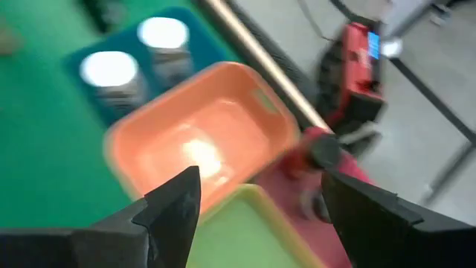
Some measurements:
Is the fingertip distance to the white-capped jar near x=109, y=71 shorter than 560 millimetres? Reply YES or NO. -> YES
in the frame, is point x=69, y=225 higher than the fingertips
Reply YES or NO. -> NO
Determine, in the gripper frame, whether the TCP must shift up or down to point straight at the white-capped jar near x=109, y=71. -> up
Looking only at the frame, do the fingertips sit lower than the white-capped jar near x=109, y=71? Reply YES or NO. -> YES
